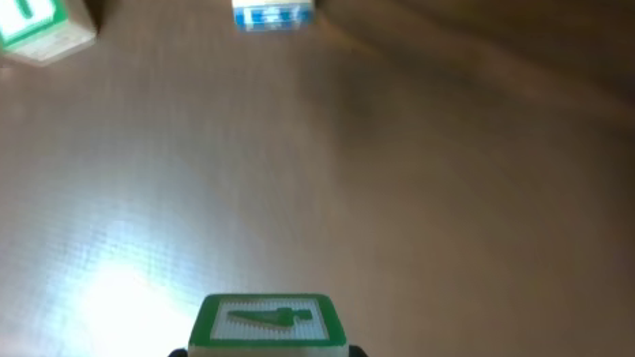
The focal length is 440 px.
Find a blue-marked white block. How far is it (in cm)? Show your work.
Location: (269, 6)
Endpoints: (233, 5), (312, 5)
Size in the image = 312 - 233 = 79 px
Physical size ~ 3.0 cm
Distance = focal length * physical size / size in the image = 440 * 3.0 / 79 = 16.7 cm
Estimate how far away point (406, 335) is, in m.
0.22
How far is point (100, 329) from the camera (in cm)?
22.1
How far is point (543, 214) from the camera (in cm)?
20.7
